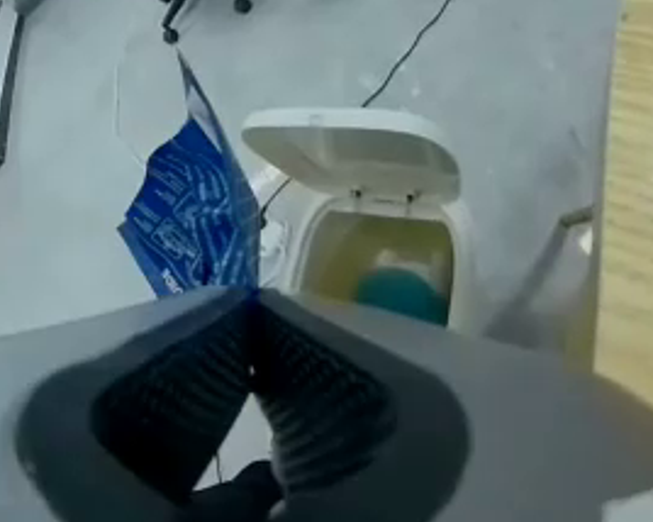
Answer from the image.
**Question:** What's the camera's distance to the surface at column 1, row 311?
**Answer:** About 126.5 centimetres from the camera.

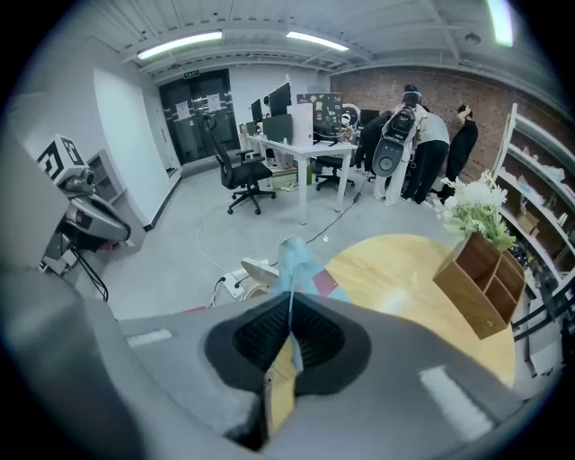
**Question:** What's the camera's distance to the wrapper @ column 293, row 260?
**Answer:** About 13.5 centimetres from the camera.

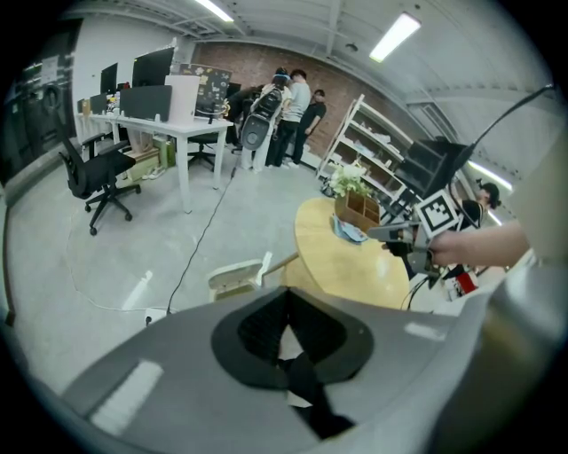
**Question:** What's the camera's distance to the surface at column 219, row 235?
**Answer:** About 108.3 centimetres from the camera.

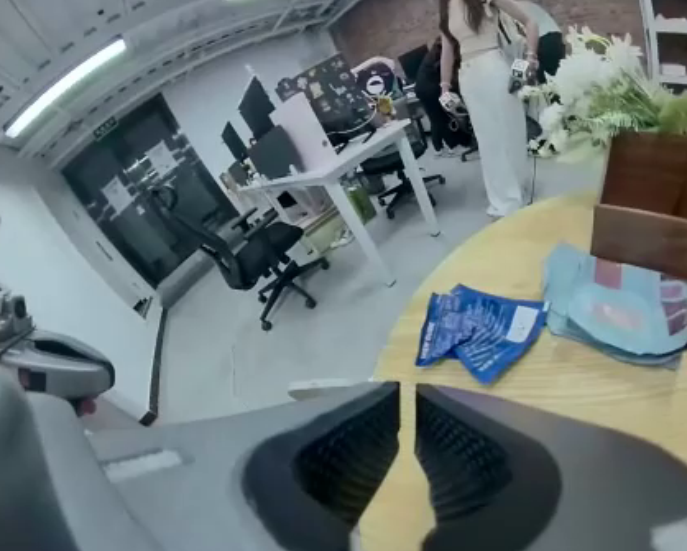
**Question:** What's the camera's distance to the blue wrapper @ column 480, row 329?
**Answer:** About 20.5 centimetres from the camera.

